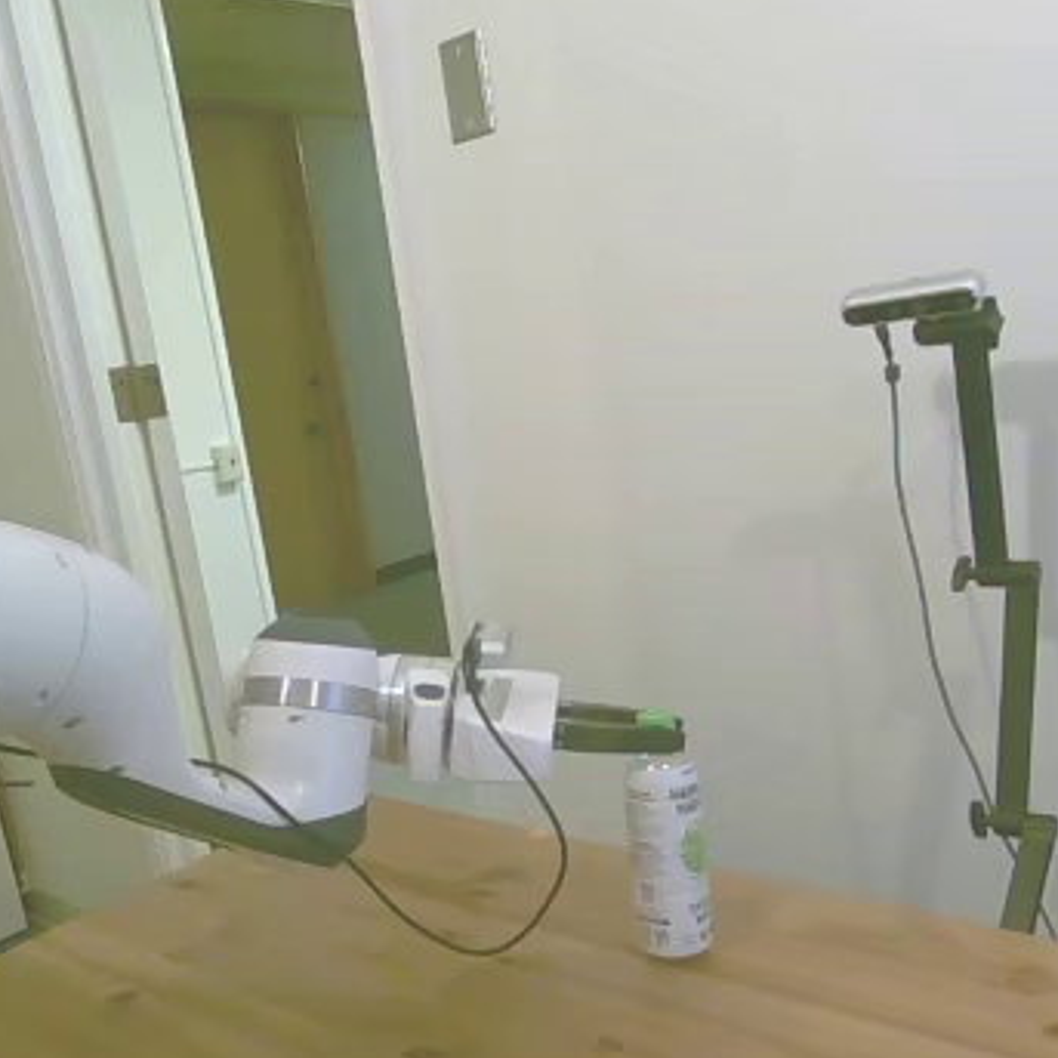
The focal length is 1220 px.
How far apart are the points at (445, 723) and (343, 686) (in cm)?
8.2
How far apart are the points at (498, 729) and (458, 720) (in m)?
0.031
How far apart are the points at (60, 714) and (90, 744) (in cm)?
2.9
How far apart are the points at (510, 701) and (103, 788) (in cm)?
33.5
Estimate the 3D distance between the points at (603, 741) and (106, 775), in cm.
37.7
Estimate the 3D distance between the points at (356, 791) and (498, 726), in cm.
10.9
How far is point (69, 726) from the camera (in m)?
0.676
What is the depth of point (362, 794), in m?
0.855
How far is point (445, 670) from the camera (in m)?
0.932
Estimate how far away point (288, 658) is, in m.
0.836
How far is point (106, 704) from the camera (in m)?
0.685
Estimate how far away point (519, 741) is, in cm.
86.0
